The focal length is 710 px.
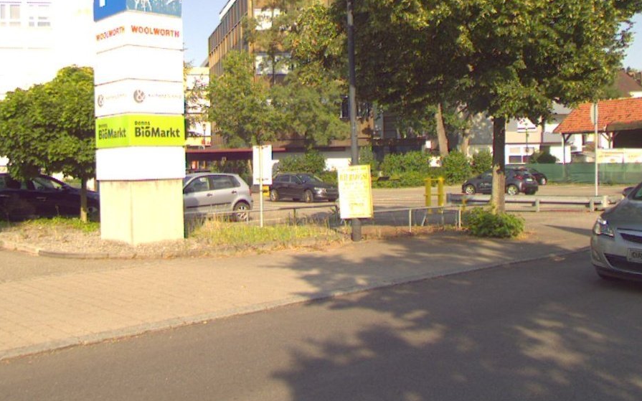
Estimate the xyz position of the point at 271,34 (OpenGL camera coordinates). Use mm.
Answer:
(-3882, 12333, -54357)

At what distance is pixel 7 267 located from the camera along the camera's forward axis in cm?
885

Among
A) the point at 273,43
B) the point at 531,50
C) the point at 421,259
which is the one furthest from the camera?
the point at 273,43

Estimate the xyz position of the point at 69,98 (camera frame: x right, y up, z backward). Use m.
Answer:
(-4.89, 1.90, -13.27)

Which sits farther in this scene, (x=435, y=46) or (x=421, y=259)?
(x=435, y=46)

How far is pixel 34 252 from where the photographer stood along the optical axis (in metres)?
10.9

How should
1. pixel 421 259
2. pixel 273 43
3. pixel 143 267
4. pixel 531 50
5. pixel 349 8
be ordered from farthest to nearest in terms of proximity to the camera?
pixel 273 43
pixel 531 50
pixel 349 8
pixel 421 259
pixel 143 267

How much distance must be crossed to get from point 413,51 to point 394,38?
470 mm

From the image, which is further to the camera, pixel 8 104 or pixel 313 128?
pixel 313 128

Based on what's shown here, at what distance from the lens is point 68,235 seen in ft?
41.0

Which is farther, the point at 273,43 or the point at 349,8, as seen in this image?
the point at 273,43

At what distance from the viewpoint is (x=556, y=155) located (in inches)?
2793

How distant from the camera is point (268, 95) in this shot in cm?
6448

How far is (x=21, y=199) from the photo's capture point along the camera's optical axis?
1657 cm

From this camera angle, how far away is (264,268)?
911cm

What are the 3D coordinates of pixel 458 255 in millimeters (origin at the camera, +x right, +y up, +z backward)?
(1940, -750, -10757)

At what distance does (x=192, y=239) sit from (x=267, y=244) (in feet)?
3.90

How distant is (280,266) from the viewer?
9.23 meters

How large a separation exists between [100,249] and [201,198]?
9362 mm

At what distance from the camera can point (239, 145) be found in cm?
5413

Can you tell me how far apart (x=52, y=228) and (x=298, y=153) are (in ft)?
176

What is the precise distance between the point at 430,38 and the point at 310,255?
592 cm

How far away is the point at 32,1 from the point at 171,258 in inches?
1970
